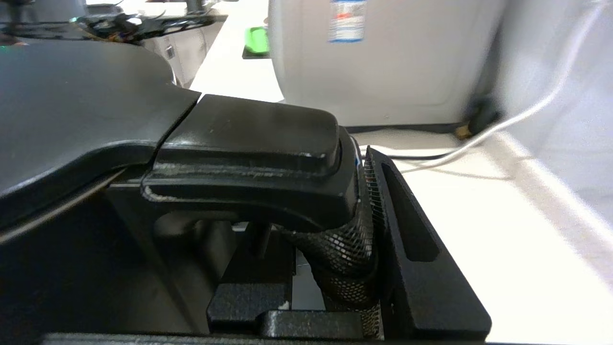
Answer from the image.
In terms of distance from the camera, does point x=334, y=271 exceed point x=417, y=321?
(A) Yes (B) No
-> A
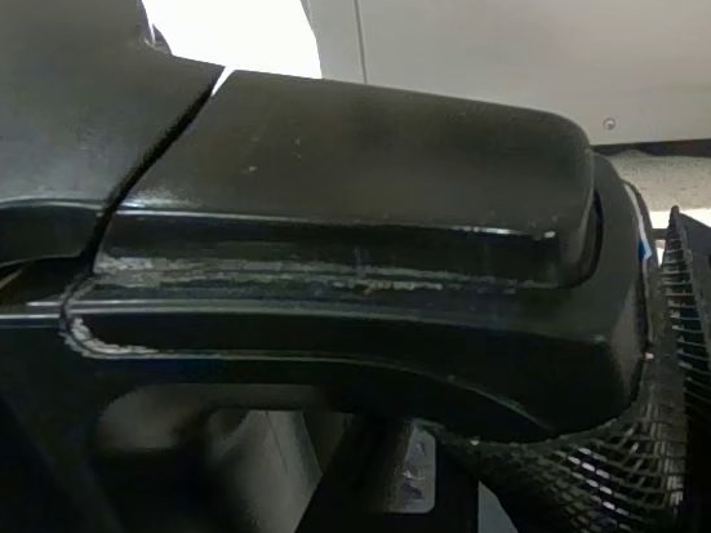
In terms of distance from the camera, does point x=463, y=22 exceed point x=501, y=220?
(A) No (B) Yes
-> B
